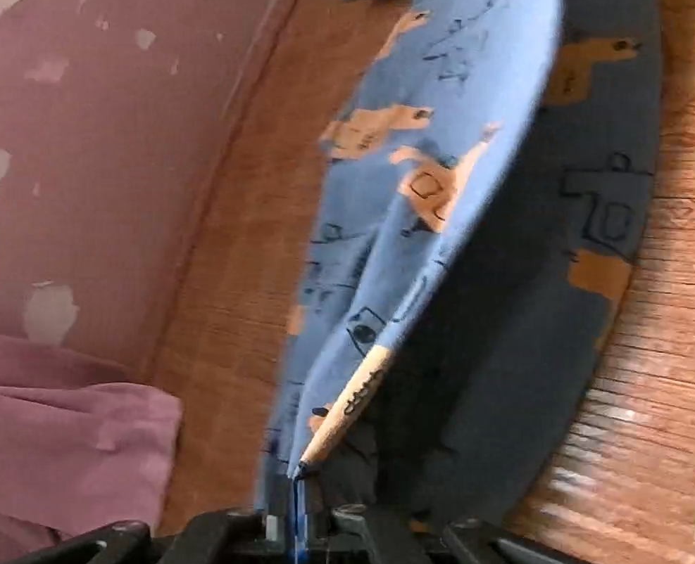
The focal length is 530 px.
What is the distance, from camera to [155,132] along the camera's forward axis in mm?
555

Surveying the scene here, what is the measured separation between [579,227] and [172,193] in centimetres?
48.5

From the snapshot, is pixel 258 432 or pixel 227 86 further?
pixel 227 86

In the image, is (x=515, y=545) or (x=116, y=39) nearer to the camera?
(x=515, y=545)

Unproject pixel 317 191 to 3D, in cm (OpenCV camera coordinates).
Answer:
(-1.9, -6.2, 35.4)

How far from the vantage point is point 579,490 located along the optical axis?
14.6 centimetres

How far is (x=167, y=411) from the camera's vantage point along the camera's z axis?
1.277ft

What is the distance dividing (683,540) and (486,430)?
82 mm

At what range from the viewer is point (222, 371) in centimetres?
35.8

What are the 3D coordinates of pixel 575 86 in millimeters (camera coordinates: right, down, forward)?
(103, -91, 208)

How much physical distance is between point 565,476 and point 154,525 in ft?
1.05

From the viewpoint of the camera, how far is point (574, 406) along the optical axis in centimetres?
15.9

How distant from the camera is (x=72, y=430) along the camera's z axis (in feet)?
1.34

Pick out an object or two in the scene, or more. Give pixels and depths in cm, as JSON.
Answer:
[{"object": "peeling pink wall", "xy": [20, 106], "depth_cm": 46.2}]

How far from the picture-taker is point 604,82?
19.7 cm

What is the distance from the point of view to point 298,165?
1.277ft

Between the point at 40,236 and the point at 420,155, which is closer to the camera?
the point at 420,155

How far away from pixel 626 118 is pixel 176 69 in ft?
1.73
